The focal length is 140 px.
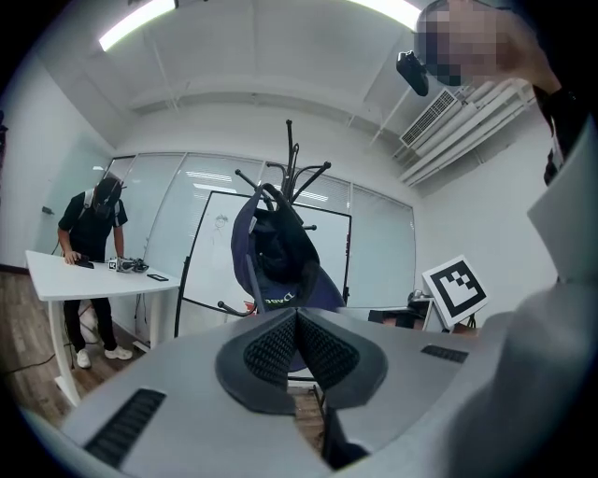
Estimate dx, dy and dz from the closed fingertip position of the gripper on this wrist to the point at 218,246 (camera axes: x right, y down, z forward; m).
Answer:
(-0.583, 0.000, 0.827)

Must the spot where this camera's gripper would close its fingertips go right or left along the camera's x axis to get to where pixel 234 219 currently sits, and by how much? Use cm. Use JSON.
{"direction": "left", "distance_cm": 48.5}

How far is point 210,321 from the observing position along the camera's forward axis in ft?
3.622

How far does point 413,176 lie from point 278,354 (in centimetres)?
272.7

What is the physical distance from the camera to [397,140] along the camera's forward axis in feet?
6.477

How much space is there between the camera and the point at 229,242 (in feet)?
3.136

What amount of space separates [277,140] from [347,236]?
1.644 meters

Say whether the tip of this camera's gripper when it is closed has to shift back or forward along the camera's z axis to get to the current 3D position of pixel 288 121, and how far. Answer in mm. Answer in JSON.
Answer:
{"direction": "forward", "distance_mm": 301}

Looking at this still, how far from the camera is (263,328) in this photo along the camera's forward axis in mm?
72

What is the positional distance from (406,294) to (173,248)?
2.889m

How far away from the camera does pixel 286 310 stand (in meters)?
0.099

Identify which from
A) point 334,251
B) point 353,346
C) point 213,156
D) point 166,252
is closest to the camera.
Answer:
point 353,346

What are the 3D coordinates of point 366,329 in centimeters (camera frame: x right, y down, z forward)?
(4.0, 5.3, 6.9)

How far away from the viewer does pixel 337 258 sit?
1038 millimetres

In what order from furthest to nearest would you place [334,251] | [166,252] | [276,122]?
[276,122] → [166,252] → [334,251]

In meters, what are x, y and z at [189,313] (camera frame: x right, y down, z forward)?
(-1.074, 0.739, 1.092)

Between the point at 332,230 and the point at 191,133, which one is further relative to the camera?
the point at 191,133

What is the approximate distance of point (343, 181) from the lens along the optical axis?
1.733m

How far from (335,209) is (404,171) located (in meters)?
1.708

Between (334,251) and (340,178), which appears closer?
(334,251)

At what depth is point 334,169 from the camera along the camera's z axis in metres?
1.743

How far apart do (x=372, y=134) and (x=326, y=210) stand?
221.8cm

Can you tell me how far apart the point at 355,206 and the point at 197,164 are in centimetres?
209.8

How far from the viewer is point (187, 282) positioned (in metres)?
0.841

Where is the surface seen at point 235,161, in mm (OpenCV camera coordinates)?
(-772, -958, 1545)

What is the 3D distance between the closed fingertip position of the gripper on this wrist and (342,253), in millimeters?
997
